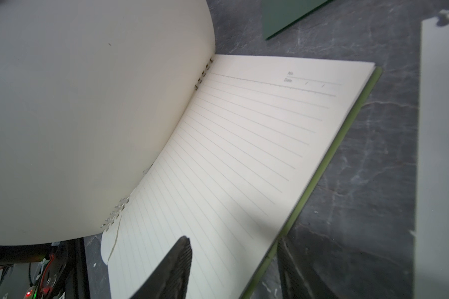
(1) If we only count the gripper's forward direction, how far is the dark green notebook @ (282, 11) from the fingertips (millimetres)?
Solution: The dark green notebook @ (282, 11): 148 millimetres.
(2) Which one, up or down in the camera frame, makes the tool point straight at the dark green notebook @ (282, 11)?
Solution: It has to go up to point at the dark green notebook @ (282, 11).
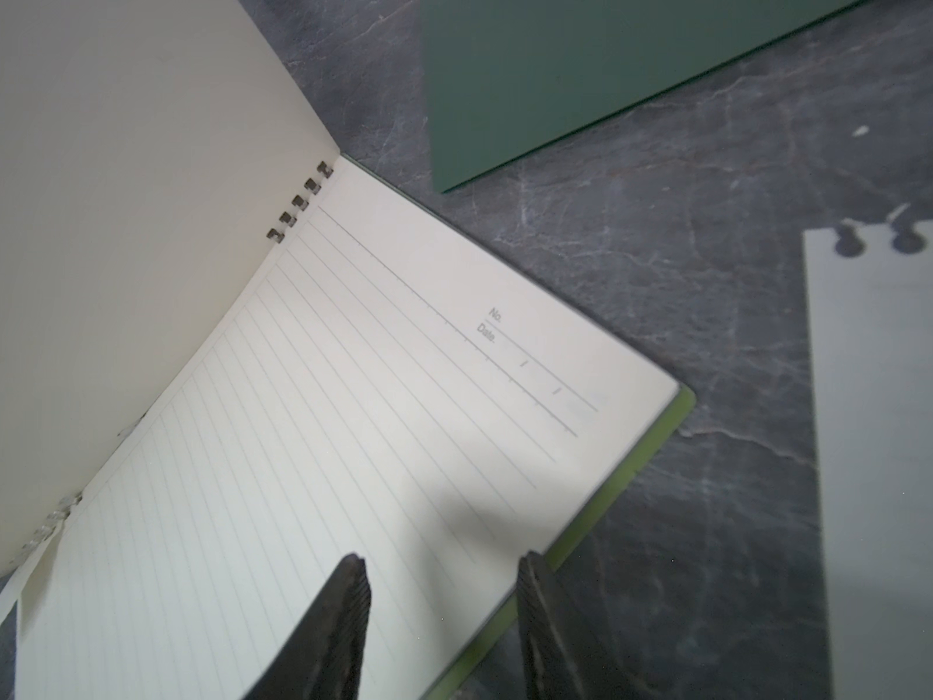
(3) If we only count the gripper's forward direction, how far is the dark green notebook @ (532, 69) from the fingertips (millimetres)?
Solution: The dark green notebook @ (532, 69): 124 millimetres.
(4) Which one, up or down in the camera frame, makes the tool point straight at the top lined page @ (403, 414)?
Solution: It has to go up to point at the top lined page @ (403, 414).
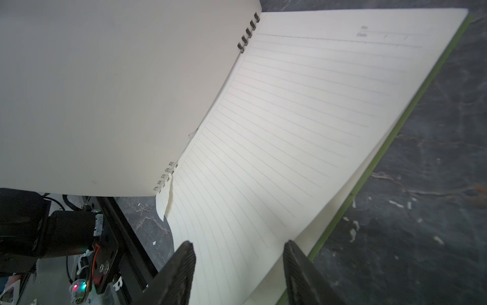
(5) If we only count the gripper's forward direction, how far is the cream top page @ (328, 74) from the fingertips (millimetres)?
Solution: The cream top page @ (328, 74): 93 millimetres.
(6) Which one, up or down in the camera frame, makes the tool point straight at the cream notebook @ (115, 72)?
Solution: It has to go up to point at the cream notebook @ (115, 72).
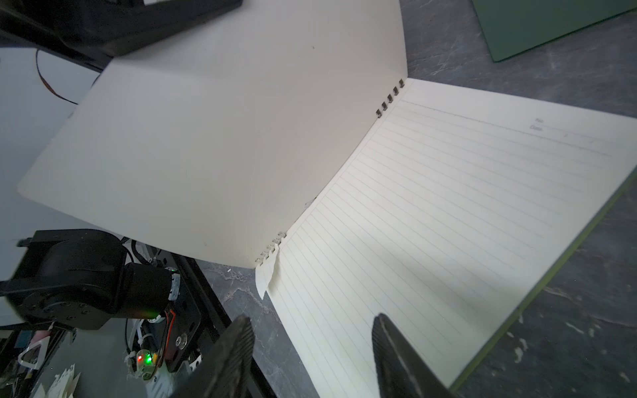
(7) If we only count the gripper's forward direction, how far is the dark green notebook @ (521, 24) from the fingertips (millimetres)?
Solution: The dark green notebook @ (521, 24): 179 millimetres.
(8) Which one, up or down in the camera frame, makes the tool point straight at the cream notebook @ (217, 127)?
Solution: It has to go up to point at the cream notebook @ (217, 127).
